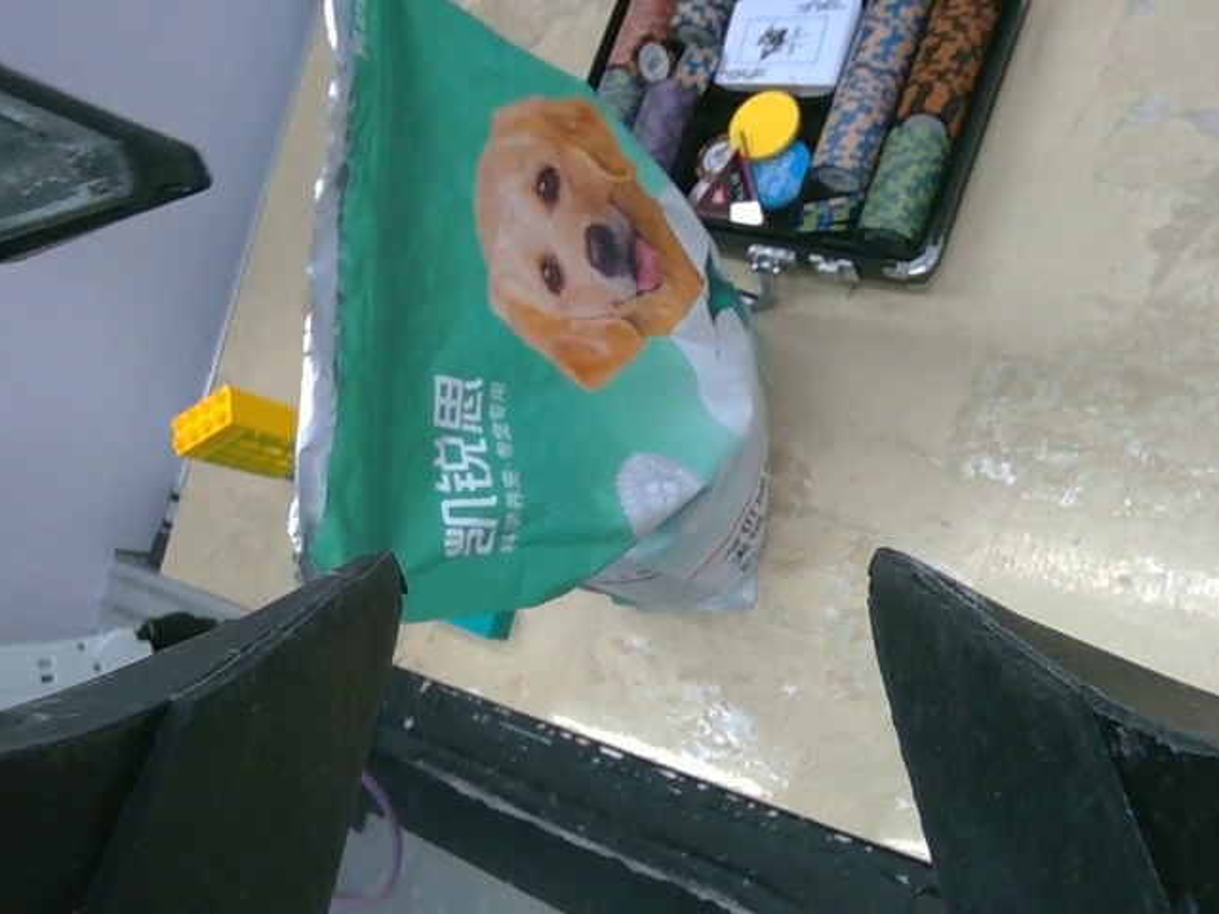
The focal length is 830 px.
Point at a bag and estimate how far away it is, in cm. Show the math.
Location: (534, 442)
Edge pixels: (523, 607), (560, 73)
Size in the image = sqrt((560 - 523)**2 + (607 - 73)**2) = 535 px
Actual size ~ 20.4 cm
Distance from the camera = focal length * actual size / size in the image = 830 * 20.4 / 535 = 31.6 cm
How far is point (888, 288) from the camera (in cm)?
53.2
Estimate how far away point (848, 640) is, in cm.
50.4
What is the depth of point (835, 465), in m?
0.528
